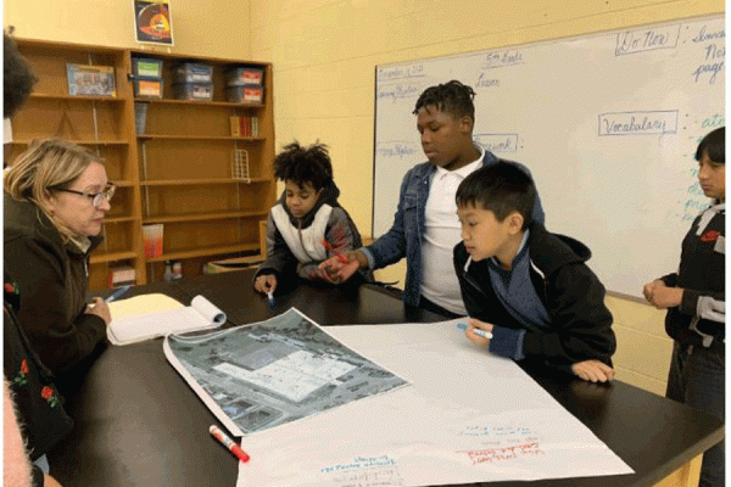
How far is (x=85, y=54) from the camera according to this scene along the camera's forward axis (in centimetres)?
407

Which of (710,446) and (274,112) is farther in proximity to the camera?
(274,112)

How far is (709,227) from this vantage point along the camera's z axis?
159 centimetres

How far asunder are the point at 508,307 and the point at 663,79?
156 centimetres

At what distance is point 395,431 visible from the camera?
0.90 m

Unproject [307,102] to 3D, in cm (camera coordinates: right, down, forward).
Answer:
(-47, -115, 438)

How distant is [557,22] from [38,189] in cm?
240

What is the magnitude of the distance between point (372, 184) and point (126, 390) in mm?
2885

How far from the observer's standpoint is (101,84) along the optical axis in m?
4.02

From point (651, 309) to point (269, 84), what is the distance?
3568mm

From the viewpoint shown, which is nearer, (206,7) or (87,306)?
(87,306)

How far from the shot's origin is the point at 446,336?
1379 millimetres

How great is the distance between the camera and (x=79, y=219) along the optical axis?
4.68ft

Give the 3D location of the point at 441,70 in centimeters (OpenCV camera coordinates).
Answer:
(46, -104, 322)

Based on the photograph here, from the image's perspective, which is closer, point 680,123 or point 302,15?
point 680,123

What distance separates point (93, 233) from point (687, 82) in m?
2.30

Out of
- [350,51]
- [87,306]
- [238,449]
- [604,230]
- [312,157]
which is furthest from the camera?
[350,51]

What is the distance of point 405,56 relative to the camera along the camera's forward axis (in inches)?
136

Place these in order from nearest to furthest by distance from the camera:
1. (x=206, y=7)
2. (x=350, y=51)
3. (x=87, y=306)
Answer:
(x=87, y=306) → (x=350, y=51) → (x=206, y=7)

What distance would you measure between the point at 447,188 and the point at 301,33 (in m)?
3.01

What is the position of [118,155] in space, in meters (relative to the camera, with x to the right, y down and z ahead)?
(-1.98, -0.71, 4.29)

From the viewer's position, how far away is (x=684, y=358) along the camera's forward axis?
65.4 inches

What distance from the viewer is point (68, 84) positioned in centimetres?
395
